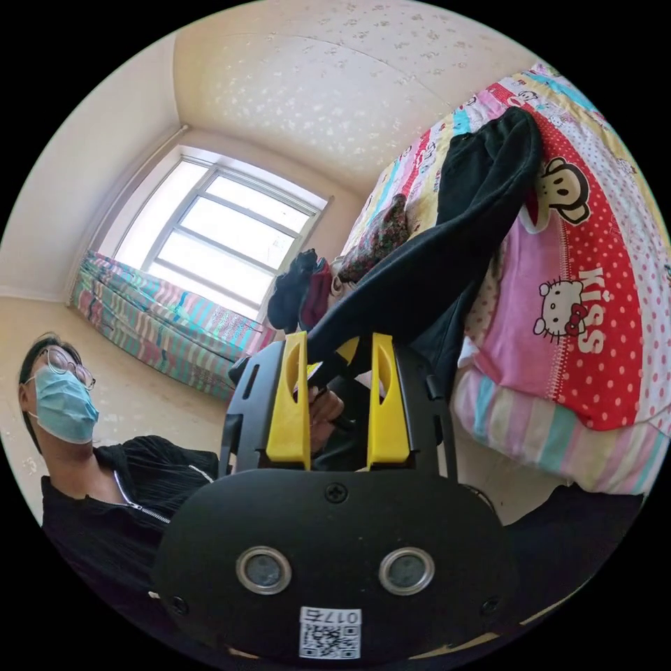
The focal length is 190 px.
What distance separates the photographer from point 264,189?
1898 millimetres

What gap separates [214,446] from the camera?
0.996m

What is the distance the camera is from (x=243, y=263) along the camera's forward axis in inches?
75.32

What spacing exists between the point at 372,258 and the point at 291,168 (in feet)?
6.905

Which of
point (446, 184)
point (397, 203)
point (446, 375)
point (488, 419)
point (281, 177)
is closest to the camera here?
point (488, 419)

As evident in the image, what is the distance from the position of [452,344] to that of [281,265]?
6.706ft

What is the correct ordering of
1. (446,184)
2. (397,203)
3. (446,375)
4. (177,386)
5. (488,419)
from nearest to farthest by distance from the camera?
(488,419)
(446,375)
(446,184)
(397,203)
(177,386)

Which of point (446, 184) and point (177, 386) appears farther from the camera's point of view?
point (177, 386)

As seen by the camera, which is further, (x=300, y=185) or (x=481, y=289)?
(x=300, y=185)

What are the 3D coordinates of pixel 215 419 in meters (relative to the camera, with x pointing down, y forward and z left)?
(0.599, 1.303, 0.937)

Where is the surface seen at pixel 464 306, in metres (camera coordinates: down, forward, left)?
(-0.063, 0.296, -0.227)

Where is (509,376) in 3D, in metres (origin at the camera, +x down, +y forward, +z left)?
(0.045, 0.194, -0.231)

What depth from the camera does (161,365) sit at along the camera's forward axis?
1370 mm

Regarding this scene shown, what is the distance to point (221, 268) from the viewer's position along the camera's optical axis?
1.833 metres

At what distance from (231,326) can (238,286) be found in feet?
1.864

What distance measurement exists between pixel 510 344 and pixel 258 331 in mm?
1781

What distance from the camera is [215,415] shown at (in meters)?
1.350

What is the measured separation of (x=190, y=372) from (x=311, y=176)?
98.18 inches

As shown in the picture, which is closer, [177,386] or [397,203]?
[397,203]

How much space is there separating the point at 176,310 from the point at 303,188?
6.124ft

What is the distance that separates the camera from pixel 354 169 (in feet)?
5.448

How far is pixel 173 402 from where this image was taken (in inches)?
45.35

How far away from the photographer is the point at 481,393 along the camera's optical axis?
0.235 m
